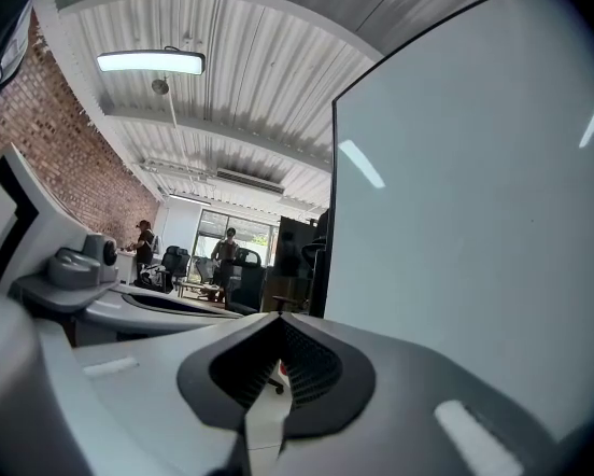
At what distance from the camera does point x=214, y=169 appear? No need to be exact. 296 cm.
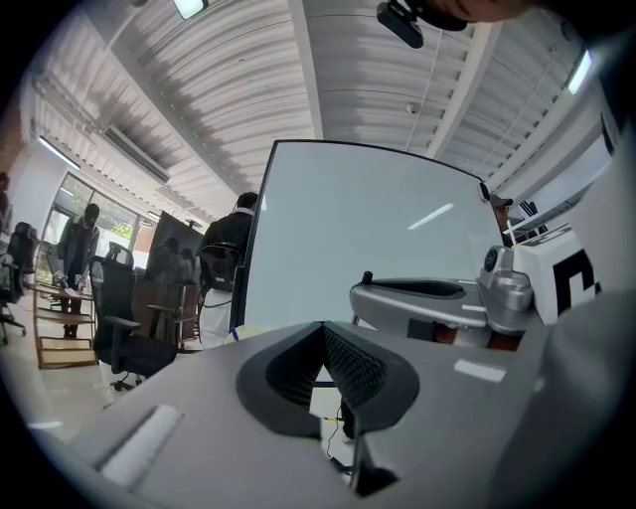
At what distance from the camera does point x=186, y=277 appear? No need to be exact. 141 cm.
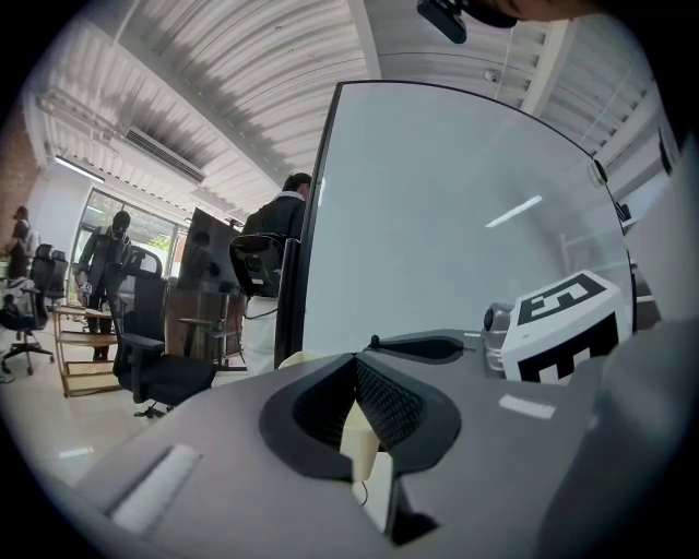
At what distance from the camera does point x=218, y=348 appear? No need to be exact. 142 cm.
